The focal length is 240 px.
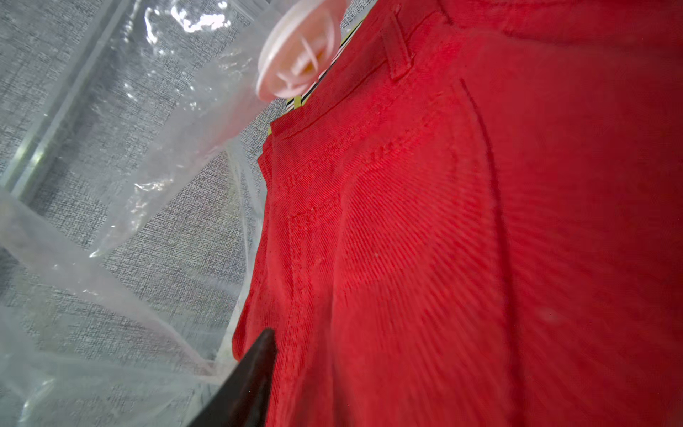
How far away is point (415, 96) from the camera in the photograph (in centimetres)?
11.7

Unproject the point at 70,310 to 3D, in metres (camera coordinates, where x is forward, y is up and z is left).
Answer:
(0.440, -0.177, 0.485)

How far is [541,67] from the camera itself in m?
0.07

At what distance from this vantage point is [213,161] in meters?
0.56

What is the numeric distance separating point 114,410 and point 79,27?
27.04 inches

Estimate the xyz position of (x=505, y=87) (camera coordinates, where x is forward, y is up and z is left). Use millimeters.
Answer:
(79, 37, -57)

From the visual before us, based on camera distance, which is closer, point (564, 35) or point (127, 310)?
point (564, 35)

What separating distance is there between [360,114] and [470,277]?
0.12 metres

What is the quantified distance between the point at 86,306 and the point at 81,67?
0.41 m

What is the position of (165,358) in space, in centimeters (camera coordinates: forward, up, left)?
(52.1, -30.7, 36.5)

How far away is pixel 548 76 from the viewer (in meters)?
0.07

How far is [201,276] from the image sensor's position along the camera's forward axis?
0.56 metres

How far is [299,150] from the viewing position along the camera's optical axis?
0.19 metres

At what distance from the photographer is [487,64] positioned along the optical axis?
0.09m

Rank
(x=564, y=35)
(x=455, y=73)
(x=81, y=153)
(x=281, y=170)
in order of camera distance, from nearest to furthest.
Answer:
1. (x=564, y=35)
2. (x=455, y=73)
3. (x=281, y=170)
4. (x=81, y=153)

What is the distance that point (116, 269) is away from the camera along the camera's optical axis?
475mm

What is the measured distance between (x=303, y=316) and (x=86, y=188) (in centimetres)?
56.4

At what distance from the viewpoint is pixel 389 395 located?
0.217 feet

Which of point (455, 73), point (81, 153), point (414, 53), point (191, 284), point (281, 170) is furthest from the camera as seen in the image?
point (191, 284)

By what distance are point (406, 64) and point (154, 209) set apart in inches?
22.31

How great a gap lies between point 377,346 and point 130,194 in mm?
594

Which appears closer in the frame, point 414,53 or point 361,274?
point 361,274
